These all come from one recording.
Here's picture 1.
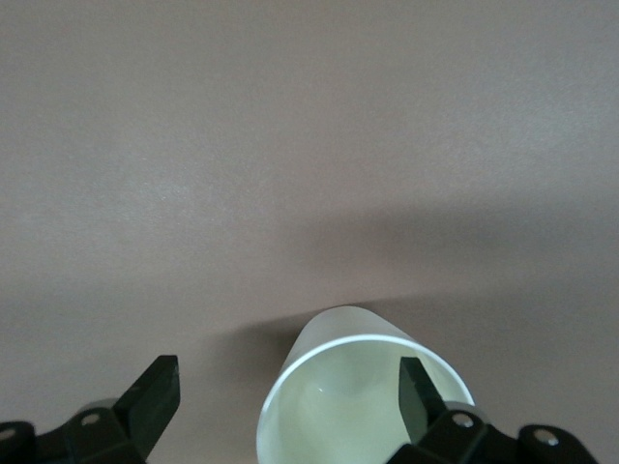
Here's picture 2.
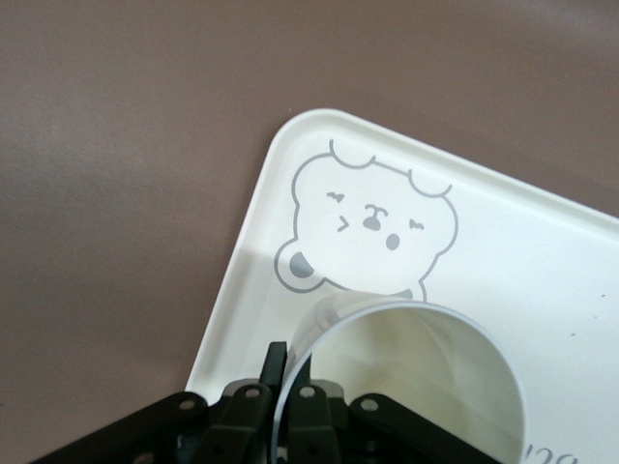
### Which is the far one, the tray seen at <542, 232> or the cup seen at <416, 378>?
tray

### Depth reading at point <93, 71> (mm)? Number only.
209

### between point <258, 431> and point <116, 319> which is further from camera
point <116, 319>

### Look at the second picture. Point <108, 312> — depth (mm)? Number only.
211

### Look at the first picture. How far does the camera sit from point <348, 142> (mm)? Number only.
206

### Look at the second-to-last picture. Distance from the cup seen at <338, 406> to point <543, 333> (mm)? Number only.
124

